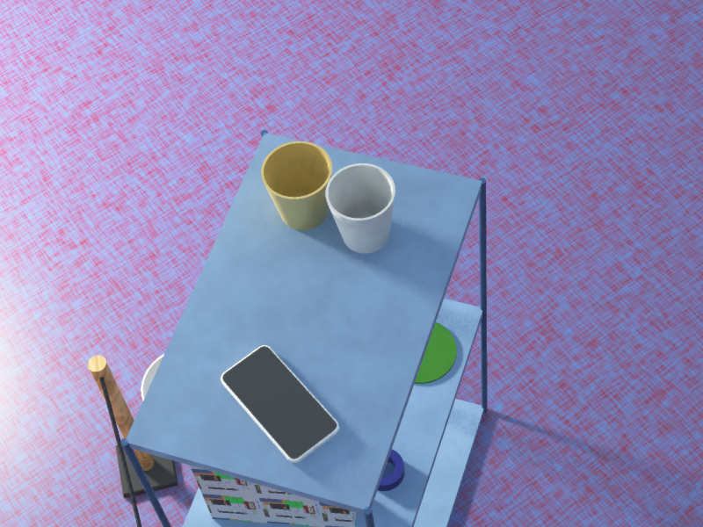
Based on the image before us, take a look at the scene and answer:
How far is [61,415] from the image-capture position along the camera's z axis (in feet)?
7.896

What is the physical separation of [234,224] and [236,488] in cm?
33.9

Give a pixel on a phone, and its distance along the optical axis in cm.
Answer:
[279,403], 164.8 cm

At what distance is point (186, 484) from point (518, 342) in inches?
23.66

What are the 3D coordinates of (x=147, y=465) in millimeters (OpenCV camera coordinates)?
(-330, 327, 2310)

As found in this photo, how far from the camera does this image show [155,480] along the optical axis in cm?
231.2

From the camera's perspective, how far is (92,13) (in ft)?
9.499

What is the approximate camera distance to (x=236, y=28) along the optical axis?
2.841 meters

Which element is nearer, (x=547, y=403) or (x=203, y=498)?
(x=203, y=498)

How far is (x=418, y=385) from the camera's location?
6.594 feet

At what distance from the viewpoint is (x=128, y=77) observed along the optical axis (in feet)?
9.172

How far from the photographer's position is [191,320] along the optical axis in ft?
5.671

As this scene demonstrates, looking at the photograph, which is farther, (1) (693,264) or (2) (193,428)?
(1) (693,264)

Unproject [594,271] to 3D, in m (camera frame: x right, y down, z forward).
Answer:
(0.420, 0.014, 2.471)

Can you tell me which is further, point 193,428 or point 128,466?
point 128,466

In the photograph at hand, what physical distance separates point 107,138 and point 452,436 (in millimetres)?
911

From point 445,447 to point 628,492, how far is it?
29.6 centimetres

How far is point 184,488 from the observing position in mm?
2315
